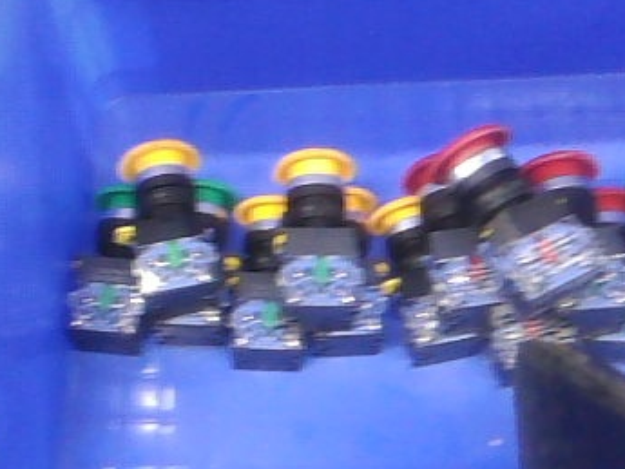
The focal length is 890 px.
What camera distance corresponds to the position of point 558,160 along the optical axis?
1.342ft

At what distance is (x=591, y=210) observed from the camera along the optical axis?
0.41 metres

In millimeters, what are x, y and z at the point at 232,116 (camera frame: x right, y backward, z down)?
(-45, -494, -66)

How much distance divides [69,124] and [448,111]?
205 millimetres

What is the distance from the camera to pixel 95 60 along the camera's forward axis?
0.46 metres

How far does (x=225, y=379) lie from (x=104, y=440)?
62 millimetres

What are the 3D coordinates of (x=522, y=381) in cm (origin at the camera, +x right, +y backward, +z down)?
(2.5, -10.9, 1.7)

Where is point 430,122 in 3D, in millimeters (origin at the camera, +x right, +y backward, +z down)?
(64, -491, -62)

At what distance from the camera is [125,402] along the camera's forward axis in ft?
1.36

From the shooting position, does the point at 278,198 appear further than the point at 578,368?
Yes

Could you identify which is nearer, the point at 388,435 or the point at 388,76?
the point at 388,435

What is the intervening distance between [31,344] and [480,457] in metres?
0.20

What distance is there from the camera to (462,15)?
45.7 centimetres

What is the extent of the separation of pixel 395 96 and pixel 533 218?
0.16 metres

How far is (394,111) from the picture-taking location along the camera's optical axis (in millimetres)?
494

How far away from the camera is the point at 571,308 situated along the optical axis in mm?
382

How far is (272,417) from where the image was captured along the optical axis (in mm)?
413

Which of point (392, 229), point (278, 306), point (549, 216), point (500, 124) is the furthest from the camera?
point (500, 124)

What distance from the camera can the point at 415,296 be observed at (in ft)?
1.35

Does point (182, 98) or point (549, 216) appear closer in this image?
point (549, 216)

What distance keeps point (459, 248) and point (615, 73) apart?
6.92 inches

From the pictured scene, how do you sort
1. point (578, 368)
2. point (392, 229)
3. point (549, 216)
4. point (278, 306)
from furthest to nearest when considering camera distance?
point (392, 229)
point (278, 306)
point (549, 216)
point (578, 368)

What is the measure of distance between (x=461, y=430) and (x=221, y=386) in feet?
0.36
